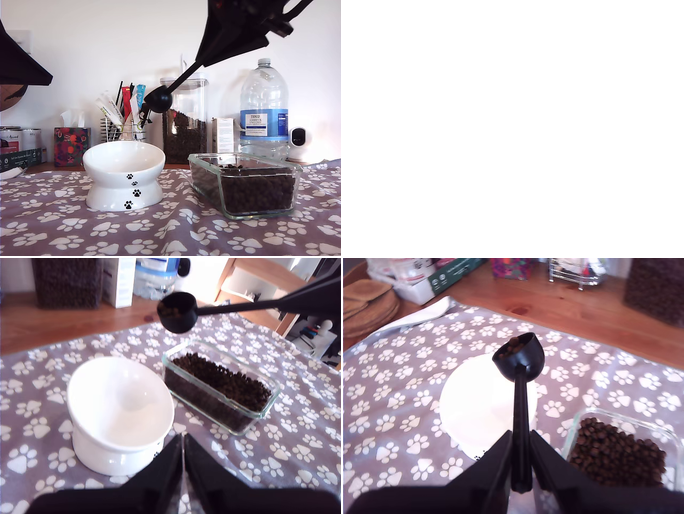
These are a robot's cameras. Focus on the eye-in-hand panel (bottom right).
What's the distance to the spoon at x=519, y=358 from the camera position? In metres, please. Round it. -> The depth is 0.19 metres.
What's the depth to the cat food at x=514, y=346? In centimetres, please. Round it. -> 22 centimetres, roughly.
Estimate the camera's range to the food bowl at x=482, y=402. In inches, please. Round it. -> The depth is 14 inches.
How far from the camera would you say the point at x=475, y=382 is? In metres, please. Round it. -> It's about 0.34 metres away.
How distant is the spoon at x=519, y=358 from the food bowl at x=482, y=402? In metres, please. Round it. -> Somewhere around 0.17 metres.
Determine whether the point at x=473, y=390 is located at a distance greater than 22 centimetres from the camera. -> Yes.
